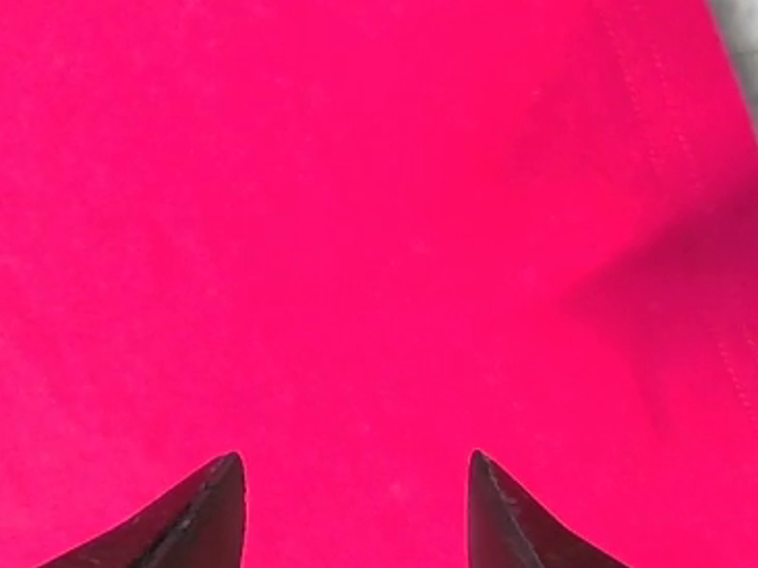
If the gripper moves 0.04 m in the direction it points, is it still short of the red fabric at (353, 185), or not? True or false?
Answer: true
